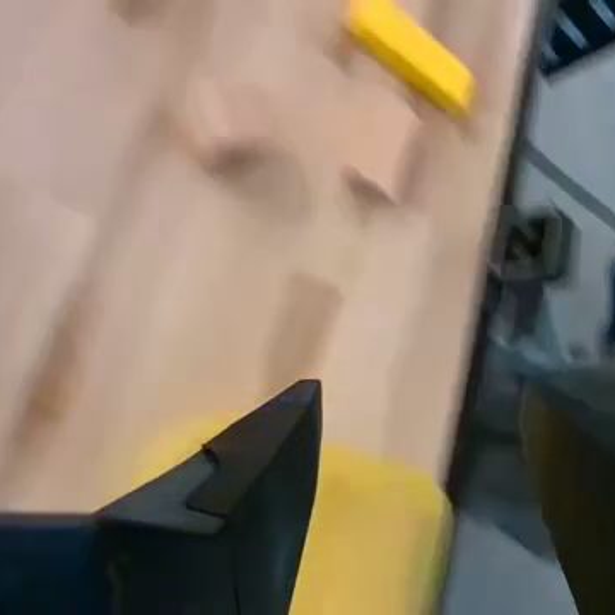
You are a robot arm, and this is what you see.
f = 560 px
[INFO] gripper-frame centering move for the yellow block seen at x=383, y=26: Left: 10 mm, up: 104 mm.
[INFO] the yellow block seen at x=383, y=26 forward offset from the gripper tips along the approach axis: 274 mm.
